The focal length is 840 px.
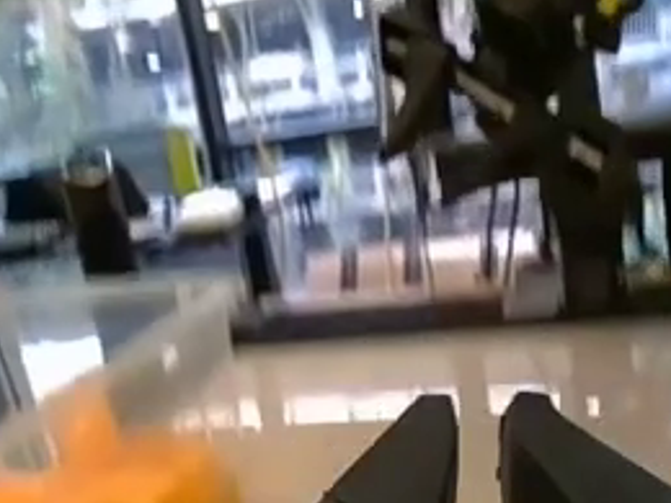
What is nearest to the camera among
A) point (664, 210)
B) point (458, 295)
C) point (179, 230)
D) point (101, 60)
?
point (458, 295)

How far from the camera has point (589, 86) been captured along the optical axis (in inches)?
19.81

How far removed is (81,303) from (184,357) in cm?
13.0

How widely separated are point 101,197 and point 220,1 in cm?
158.4

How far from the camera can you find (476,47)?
53.0 cm

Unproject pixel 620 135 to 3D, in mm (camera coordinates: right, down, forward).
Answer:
(173, -70, 503)

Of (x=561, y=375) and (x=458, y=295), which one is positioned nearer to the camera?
(x=561, y=375)

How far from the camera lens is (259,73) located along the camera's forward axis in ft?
11.488

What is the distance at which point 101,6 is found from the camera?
12.020 feet

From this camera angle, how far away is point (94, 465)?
366 mm

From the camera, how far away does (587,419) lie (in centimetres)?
55.3

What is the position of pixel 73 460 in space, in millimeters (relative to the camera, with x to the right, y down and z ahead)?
(-108, 86, 346)

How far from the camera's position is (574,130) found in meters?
0.507

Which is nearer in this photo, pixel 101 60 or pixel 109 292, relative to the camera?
pixel 109 292

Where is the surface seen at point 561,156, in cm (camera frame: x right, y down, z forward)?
(14.0, -5.9, 51.5)

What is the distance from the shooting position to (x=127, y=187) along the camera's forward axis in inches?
97.19

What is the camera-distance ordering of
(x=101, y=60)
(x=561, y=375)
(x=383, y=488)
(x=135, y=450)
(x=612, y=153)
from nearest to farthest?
(x=383, y=488)
(x=135, y=450)
(x=612, y=153)
(x=561, y=375)
(x=101, y=60)

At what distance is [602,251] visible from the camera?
0.743 meters

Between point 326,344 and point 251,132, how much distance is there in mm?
2831

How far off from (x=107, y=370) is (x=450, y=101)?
0.286 m

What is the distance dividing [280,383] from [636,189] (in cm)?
35.4

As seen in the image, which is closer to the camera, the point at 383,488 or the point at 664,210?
the point at 383,488

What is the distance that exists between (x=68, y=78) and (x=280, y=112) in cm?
97.7
